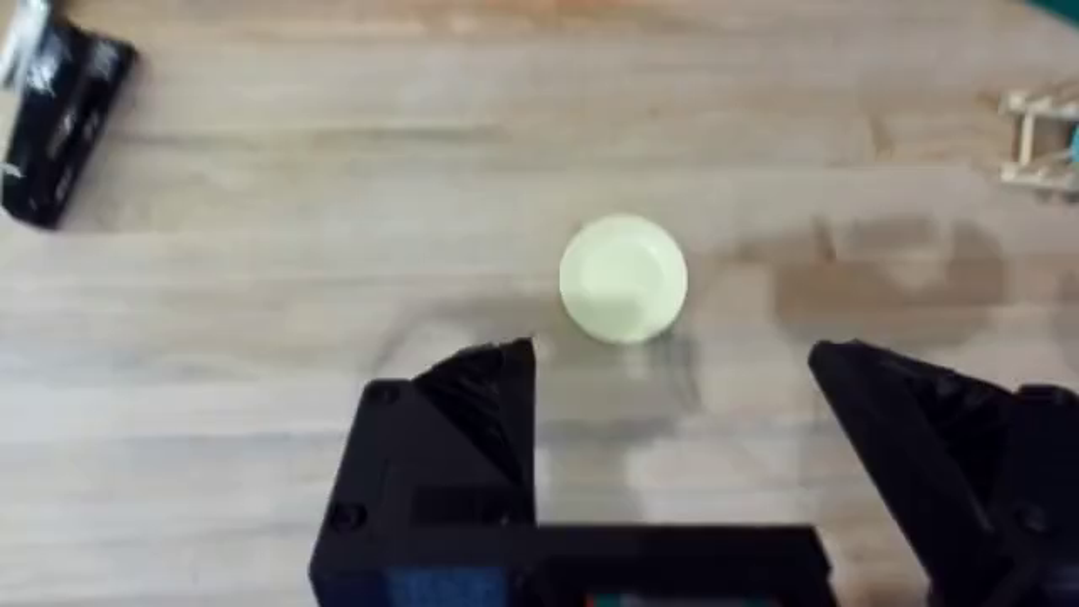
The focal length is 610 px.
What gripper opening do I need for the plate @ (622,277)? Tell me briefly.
Measured across, the plate @ (622,277) comes to 11.6 centimetres.
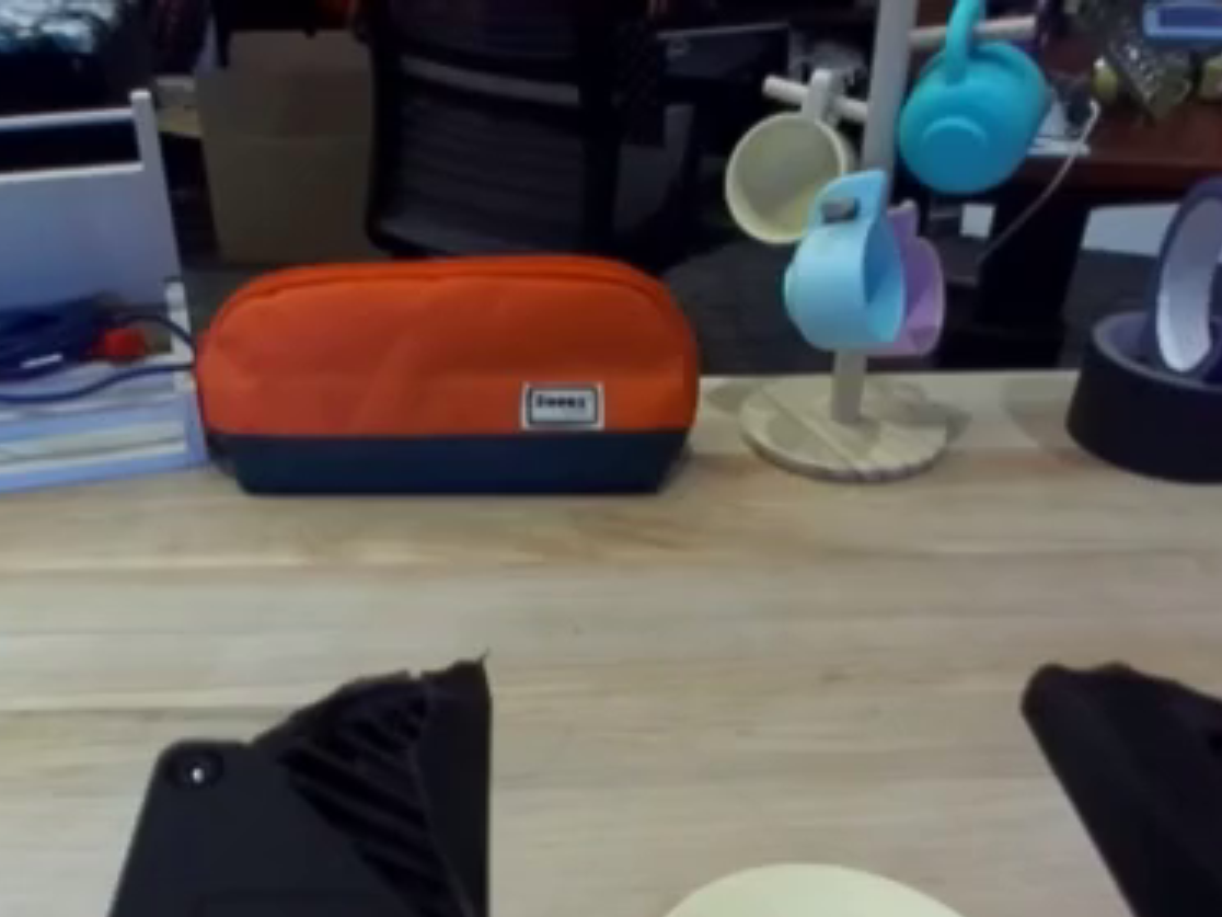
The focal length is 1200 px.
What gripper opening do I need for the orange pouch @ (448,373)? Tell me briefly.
Measured across, the orange pouch @ (448,373) comes to 10.5 centimetres.
